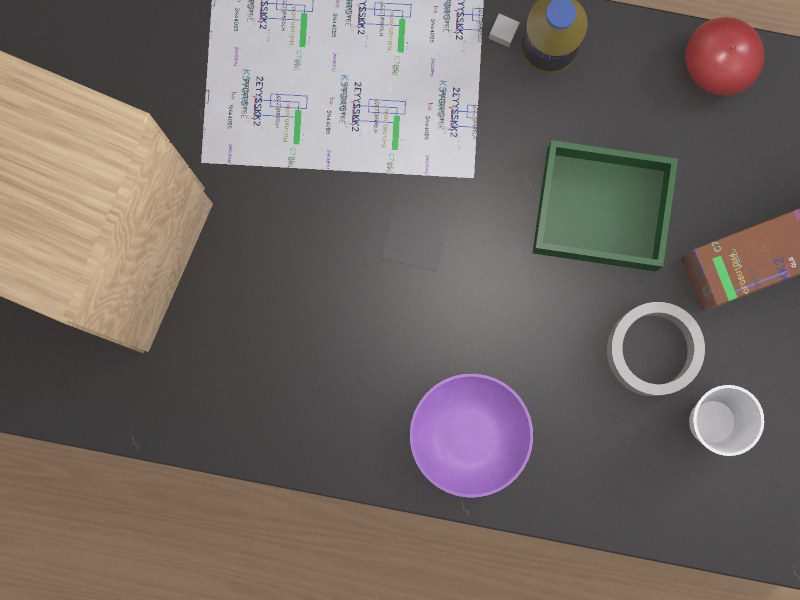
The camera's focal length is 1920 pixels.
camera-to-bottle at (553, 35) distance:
1.96m
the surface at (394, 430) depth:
2.06m
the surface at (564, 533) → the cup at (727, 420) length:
0.21m
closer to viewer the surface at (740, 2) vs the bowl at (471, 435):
the bowl at (471, 435)
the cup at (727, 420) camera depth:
2.06m
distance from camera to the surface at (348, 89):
2.09m
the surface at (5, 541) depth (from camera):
2.86m
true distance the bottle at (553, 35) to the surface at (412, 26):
0.20m
